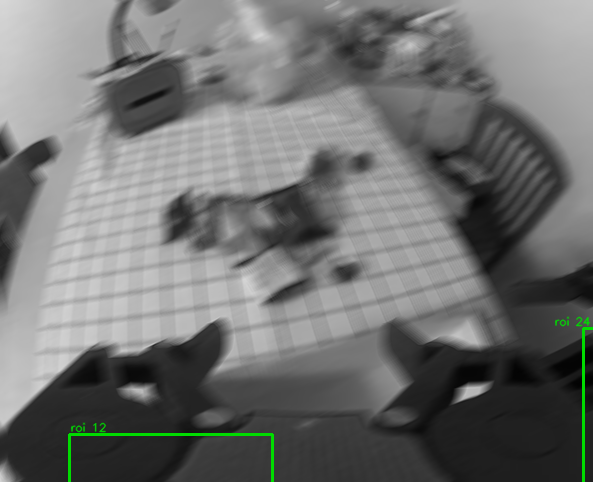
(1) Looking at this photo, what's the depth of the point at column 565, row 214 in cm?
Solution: 72.3
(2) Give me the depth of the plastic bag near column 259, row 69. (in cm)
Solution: 62.1
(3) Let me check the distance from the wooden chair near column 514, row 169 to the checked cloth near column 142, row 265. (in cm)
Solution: 112.8
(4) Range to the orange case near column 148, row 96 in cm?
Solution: 57.4
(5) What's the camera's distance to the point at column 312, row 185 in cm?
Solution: 51.5
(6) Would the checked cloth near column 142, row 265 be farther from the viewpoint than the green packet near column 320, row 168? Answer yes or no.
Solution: no
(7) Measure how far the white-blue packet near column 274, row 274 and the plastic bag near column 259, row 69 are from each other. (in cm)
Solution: 48.2
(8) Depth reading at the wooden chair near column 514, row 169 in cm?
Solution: 88.6
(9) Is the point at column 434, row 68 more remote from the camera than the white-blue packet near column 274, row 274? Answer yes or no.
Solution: yes
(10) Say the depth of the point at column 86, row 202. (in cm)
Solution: 49.1
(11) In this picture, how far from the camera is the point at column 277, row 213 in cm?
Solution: 43.6
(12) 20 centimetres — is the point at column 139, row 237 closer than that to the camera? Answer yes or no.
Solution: no
